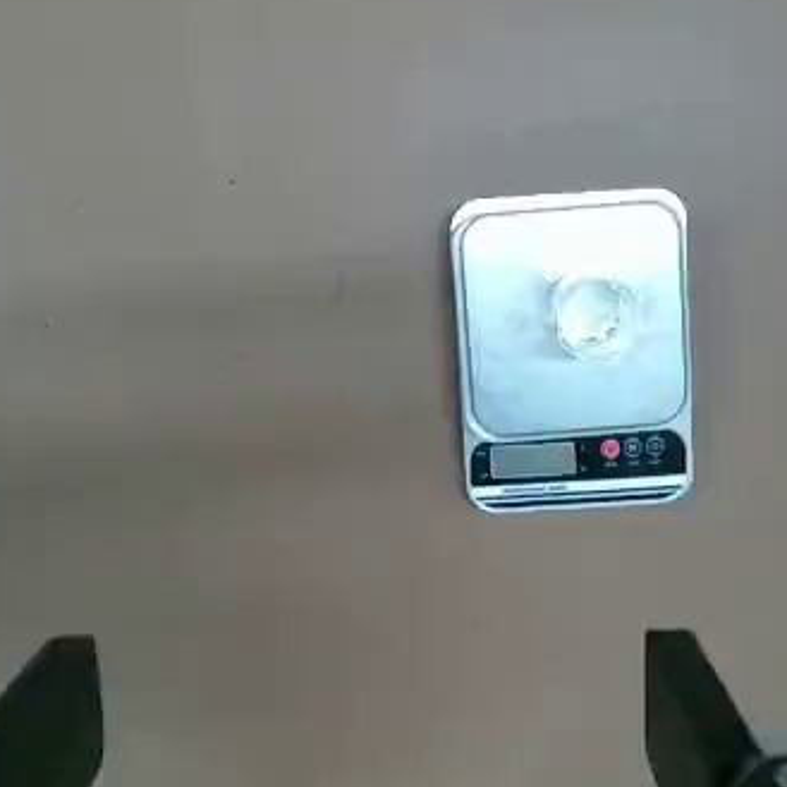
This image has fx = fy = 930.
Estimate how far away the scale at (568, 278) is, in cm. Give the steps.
Actual size ≈ 20.1 cm
Edges: (566, 194), (583, 506)
Size in pixels = sqrt((583 - 566)^2 + (506 - 194)^2) = 312 px
Depth = focal length * actual size / size in pixels = 930 * 20.1 / 312 = 59.9 cm
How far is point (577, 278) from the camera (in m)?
0.567
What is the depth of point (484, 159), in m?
0.589
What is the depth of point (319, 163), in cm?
59.0
